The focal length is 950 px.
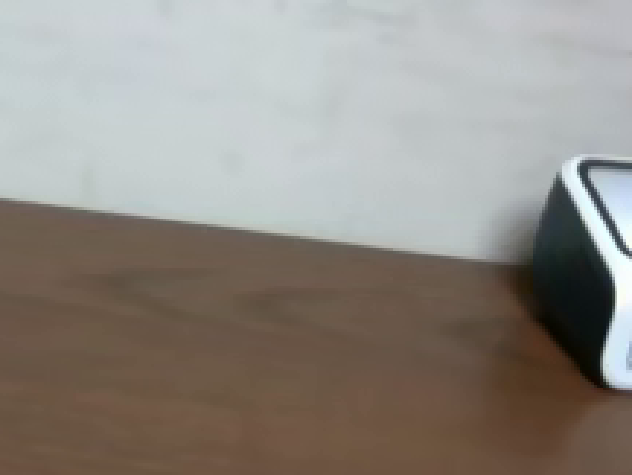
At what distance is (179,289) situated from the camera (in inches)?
20.73

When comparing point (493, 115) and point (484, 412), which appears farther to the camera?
point (493, 115)

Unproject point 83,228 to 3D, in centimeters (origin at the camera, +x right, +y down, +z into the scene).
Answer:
(-14.5, -0.6, 57.9)

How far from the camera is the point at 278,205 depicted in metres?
0.625

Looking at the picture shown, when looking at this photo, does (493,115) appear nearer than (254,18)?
No

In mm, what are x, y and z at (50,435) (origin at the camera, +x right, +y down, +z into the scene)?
(-111, 83, 382)

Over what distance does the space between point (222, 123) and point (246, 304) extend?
129 mm

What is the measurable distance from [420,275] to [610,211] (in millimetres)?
117

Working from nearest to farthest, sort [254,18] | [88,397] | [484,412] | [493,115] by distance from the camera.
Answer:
[88,397], [484,412], [254,18], [493,115]

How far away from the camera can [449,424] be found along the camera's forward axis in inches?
18.16

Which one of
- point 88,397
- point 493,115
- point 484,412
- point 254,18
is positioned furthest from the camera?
point 493,115

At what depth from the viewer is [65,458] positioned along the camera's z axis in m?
0.372

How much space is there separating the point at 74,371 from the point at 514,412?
215 mm

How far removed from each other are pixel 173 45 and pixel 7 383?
0.818 ft

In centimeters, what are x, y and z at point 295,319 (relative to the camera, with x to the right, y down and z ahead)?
(-1.3, 4.5, 52.5)

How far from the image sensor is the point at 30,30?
1.844ft

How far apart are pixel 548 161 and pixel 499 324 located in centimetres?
12.1

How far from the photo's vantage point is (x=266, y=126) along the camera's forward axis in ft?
1.977

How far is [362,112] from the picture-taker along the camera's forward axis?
0.606m

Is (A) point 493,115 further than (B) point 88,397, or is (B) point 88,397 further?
(A) point 493,115

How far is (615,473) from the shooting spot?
453mm

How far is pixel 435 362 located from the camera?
1.681 feet

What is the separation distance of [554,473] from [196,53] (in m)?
0.312
